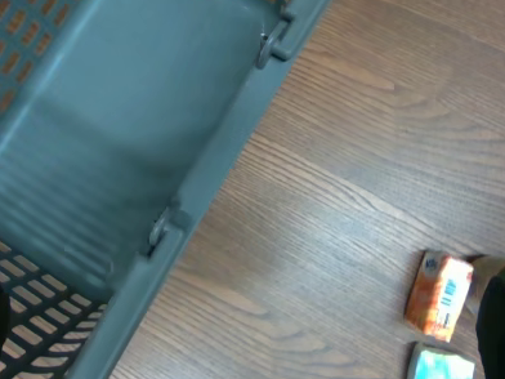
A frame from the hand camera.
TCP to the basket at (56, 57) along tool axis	15.5 inches.
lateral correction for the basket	Left by 7.7 inches.
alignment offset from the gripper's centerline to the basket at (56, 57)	Left by 7.7 inches and down by 1.4 inches.
